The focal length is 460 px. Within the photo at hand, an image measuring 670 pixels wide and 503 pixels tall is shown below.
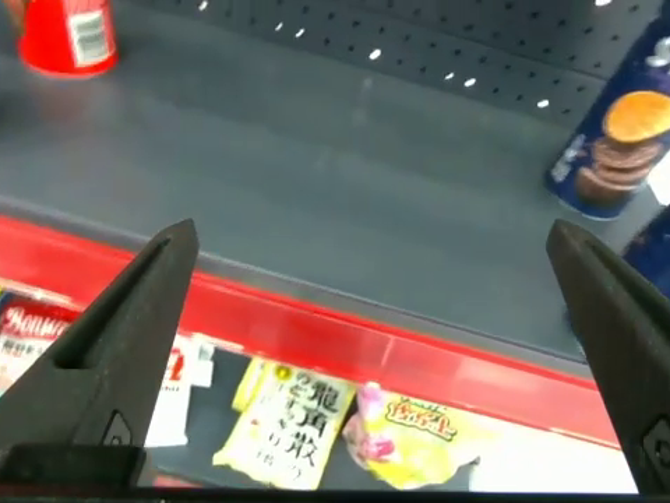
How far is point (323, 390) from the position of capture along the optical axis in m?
0.637

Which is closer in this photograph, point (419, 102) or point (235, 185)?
point (235, 185)

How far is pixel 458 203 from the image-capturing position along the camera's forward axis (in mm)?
335

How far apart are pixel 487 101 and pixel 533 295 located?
0.769 ft

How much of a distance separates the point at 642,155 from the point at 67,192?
0.372 m

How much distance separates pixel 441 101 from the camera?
16.88 inches

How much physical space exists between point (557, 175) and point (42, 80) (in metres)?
0.396

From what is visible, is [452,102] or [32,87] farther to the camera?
[452,102]

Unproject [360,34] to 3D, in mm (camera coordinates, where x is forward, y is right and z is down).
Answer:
(416, 24, -199)

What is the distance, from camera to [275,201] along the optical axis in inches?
11.62

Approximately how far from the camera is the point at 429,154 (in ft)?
1.209

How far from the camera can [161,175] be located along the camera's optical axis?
0.290 m

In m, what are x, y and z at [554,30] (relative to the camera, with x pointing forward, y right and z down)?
(0.392, 0.190, -0.192)

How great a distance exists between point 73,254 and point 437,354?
0.204 m

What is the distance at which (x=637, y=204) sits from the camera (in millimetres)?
371

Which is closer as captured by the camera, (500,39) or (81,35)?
(81,35)

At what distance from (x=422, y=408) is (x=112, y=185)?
40.4 centimetres

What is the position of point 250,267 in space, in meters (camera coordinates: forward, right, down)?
(0.251, -0.046, 0.009)

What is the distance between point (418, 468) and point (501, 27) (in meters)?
0.497

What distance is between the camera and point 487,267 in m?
0.295

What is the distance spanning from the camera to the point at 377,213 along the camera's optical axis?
0.308 metres

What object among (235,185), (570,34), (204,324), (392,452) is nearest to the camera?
(204,324)

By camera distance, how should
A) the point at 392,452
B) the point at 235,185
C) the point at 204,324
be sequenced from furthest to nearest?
the point at 392,452 → the point at 235,185 → the point at 204,324
